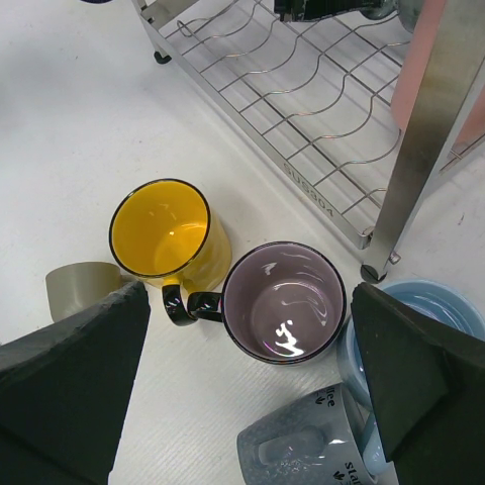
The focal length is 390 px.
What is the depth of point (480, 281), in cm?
34.0
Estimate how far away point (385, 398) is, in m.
0.11
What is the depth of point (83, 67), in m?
0.54
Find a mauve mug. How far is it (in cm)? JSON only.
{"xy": [280, 305], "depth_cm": 35.2}
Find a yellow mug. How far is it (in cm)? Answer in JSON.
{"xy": [168, 237], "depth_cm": 40.1}
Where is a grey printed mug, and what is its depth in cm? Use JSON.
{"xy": [307, 444], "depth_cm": 26.1}
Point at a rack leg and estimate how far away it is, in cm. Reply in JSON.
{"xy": [476, 27], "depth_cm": 11.7}
